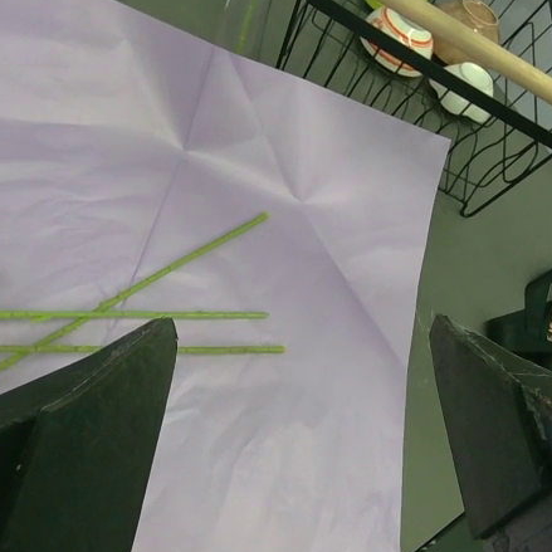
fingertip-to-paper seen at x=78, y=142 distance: 39 centimetres.
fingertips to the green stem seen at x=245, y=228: 34 centimetres.
